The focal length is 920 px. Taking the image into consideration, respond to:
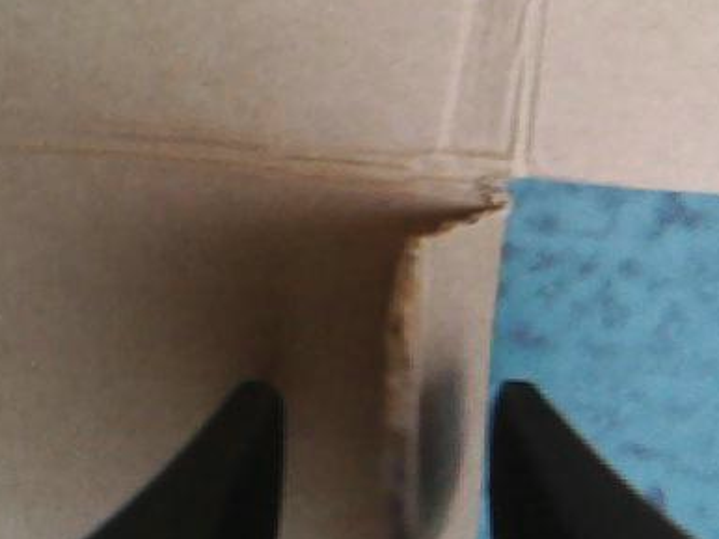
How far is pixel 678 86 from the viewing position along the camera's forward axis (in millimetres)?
130

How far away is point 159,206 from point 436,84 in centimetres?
4.2

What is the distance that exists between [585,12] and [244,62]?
0.157ft

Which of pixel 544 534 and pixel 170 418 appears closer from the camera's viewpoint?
pixel 544 534

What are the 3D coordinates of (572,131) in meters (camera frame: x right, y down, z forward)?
(0.030, -0.020, 0.130)

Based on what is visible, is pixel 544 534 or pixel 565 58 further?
pixel 565 58

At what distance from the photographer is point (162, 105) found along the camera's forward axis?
4.81 inches

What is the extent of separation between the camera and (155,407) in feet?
0.432

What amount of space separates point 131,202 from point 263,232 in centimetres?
1.9

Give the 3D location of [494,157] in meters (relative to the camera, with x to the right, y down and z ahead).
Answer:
(0.019, -0.016, 0.131)

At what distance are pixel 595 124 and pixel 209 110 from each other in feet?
0.178

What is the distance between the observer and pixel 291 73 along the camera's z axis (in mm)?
124

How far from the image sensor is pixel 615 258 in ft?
0.447

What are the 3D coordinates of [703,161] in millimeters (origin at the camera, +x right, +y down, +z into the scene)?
(50, -16, 133)

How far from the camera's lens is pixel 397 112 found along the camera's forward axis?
128 mm

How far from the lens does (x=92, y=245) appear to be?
12.7cm

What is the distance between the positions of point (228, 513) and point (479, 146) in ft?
0.211

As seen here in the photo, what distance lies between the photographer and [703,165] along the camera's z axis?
133 mm

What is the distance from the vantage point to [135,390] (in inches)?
5.21

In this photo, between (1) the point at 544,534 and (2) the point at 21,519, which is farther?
(2) the point at 21,519
